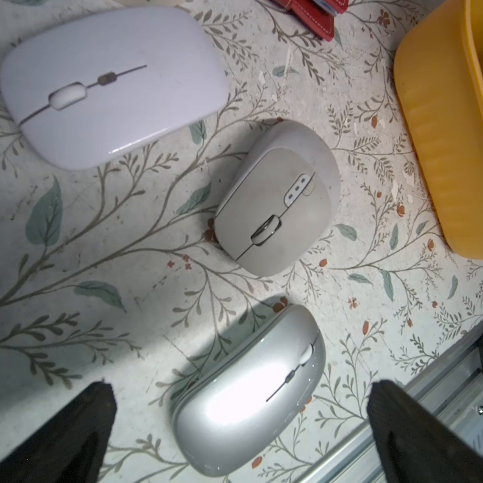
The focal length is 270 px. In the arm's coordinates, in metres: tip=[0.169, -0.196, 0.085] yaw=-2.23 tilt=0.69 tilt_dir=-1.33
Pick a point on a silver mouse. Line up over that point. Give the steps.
Silver mouse: pixel (252, 422)
Where the gripper would land: (181, 338)
Error right in the picture ≈ 0.036 m
Error up in the picture ≈ -0.043 m
Picture right, in the arm's axes = (cos(yaw), sin(yaw)) = (cos(-2.23), sin(-2.23)) = (-0.612, -0.790)
Picture up, in the arm's axes = (-sin(yaw), cos(yaw)) = (0.790, -0.612)
Move = error right * picture right + error up * picture up = 0.036 * (-0.612, -0.790) + (-0.043) * (0.790, -0.612) = (-0.056, -0.002) m
Goal = tip + move = (0.169, -0.196) + (-0.056, -0.002) = (0.113, -0.198) m
Distance to move = sqrt((-0.056)^2 + (-0.002)^2) = 0.056 m
Lined up before the move (within 0.02 m)? 0.056 >= 0.02, so no
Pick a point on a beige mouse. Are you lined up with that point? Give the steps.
Beige mouse: pixel (278, 201)
Where the gripper would land: (181, 338)
Error right in the picture ≈ 0.044 m
Error up in the picture ≈ 0.074 m
Picture right, in the arm's axes = (cos(yaw), sin(yaw)) = (cos(-2.23), sin(-2.23)) = (-0.612, -0.790)
Picture up, in the arm's axes = (-sin(yaw), cos(yaw)) = (0.790, -0.612)
Move = error right * picture right + error up * picture up = 0.044 * (-0.612, -0.790) + 0.074 * (0.790, -0.612) = (0.032, -0.080) m
Goal = tip + move = (0.169, -0.196) + (0.032, -0.080) = (0.201, -0.276) m
Distance to move = sqrt(0.032^2 + (-0.080)^2) = 0.086 m
Lined up (within 0.02 m)? 0.086 >= 0.02, so no
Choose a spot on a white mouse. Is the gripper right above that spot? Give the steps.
White mouse: pixel (111, 84)
Where the gripper would land: (181, 338)
Error right in the picture ≈ -0.041 m
Error up in the picture ≈ 0.119 m
Picture right, in the arm's axes = (cos(yaw), sin(yaw)) = (cos(-2.23), sin(-2.23)) = (-0.612, -0.790)
Picture up, in the arm's axes = (-sin(yaw), cos(yaw)) = (0.790, -0.612)
Move = error right * picture right + error up * picture up = -0.041 * (-0.612, -0.790) + 0.119 * (0.790, -0.612) = (0.119, -0.040) m
Goal = tip + move = (0.169, -0.196) + (0.119, -0.040) = (0.288, -0.236) m
Distance to move = sqrt(0.119^2 + (-0.040)^2) = 0.126 m
Lined up (within 0.02 m)? 0.126 >= 0.02, so no
